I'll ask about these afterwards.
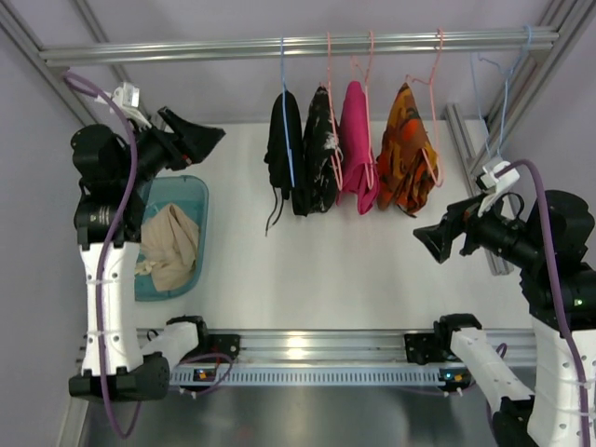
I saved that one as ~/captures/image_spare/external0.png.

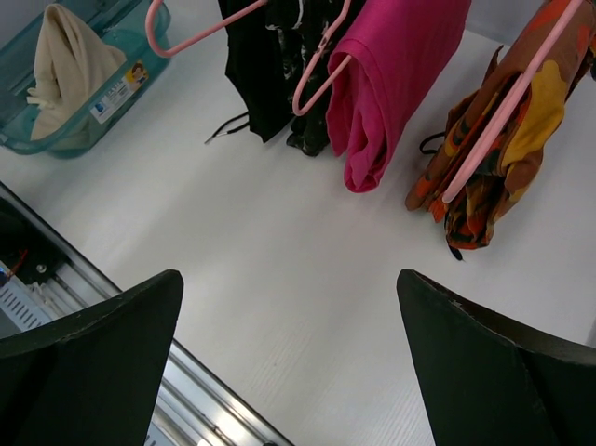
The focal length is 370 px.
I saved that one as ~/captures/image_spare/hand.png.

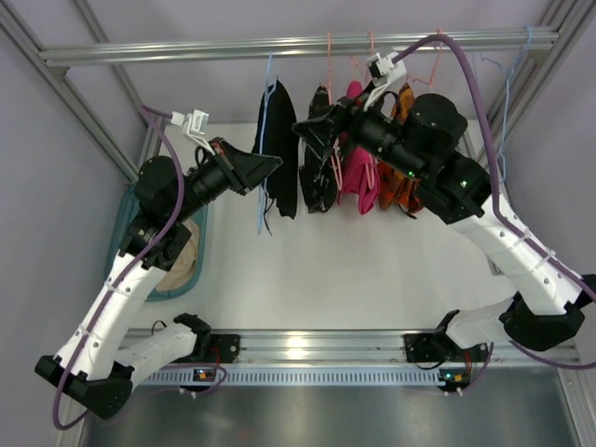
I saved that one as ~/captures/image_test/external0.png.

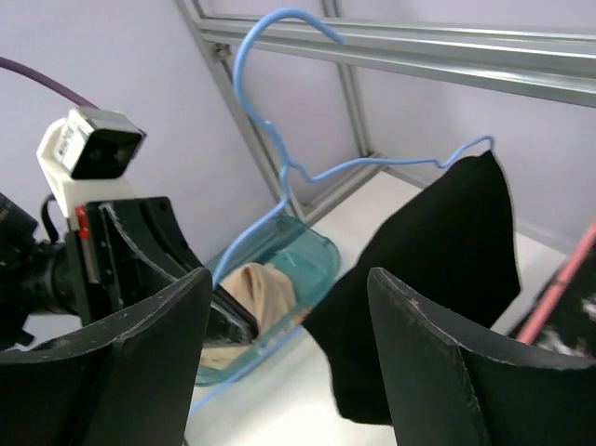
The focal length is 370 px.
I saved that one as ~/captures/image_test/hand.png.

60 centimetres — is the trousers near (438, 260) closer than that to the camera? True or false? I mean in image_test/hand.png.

True.

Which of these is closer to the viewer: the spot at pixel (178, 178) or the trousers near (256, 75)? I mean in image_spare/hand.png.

The trousers near (256, 75).

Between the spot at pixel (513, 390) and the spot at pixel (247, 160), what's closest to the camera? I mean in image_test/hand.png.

The spot at pixel (513, 390).

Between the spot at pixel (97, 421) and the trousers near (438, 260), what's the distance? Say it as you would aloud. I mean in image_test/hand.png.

Thirty-two centimetres.

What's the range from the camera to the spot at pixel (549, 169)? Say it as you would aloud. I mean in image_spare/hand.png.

Fifty-two centimetres.

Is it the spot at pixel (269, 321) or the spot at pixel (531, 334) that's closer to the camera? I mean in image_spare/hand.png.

The spot at pixel (531, 334).

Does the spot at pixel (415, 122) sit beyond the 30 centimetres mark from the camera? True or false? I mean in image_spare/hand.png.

True.

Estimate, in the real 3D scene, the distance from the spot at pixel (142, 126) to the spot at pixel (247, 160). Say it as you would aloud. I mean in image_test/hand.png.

Twenty-two centimetres.

